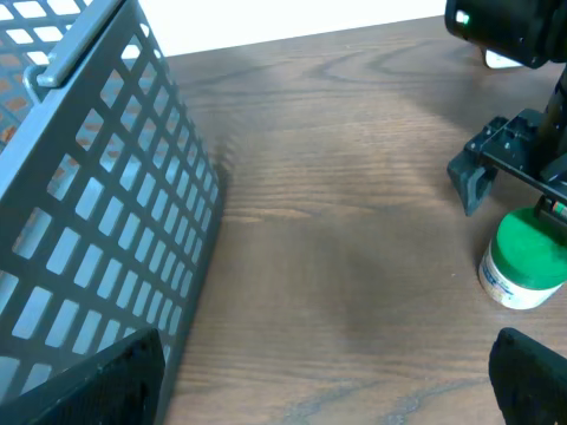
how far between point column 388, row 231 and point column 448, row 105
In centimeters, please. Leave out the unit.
20.0
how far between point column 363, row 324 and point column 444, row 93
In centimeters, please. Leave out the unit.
32.4
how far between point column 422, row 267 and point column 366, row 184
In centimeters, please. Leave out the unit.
12.0
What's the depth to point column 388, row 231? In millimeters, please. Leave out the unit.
415
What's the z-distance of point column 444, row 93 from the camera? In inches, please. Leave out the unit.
19.4
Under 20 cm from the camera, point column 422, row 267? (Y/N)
N.
